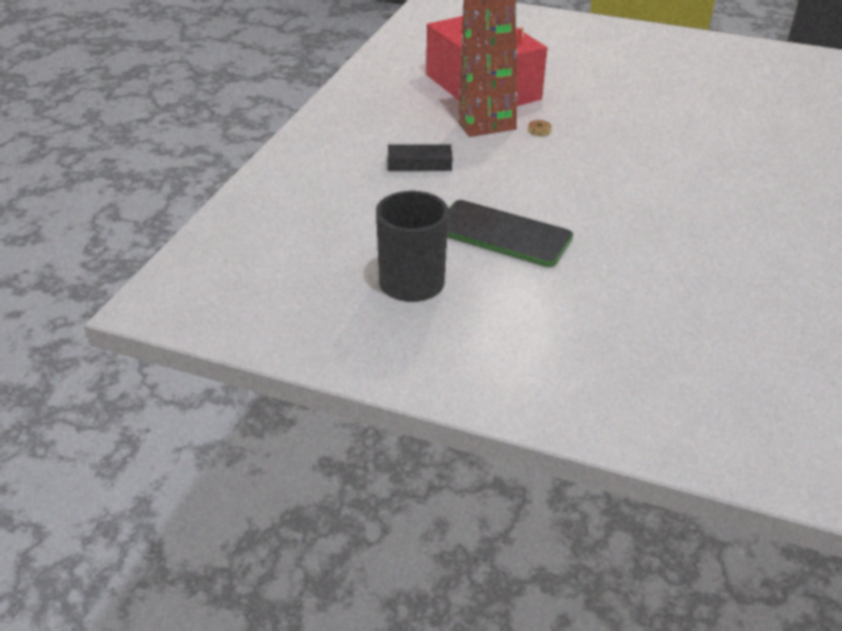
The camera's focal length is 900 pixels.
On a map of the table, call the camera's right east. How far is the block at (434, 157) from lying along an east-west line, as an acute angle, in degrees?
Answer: 1
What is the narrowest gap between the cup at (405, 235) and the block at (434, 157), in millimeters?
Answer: 183
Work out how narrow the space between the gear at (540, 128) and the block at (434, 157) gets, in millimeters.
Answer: 122
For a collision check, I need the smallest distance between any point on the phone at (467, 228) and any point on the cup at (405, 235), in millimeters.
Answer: 51
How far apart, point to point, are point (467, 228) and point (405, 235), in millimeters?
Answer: 159
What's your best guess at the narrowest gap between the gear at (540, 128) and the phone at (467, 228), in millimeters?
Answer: 191
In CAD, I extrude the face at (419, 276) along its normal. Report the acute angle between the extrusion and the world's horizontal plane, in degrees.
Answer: 1
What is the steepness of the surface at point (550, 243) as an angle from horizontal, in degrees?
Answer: 0
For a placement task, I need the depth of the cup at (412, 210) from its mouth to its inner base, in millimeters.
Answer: 82
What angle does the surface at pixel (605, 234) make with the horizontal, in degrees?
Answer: 0
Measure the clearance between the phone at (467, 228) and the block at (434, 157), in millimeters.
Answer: 73
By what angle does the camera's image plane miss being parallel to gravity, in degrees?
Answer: 40
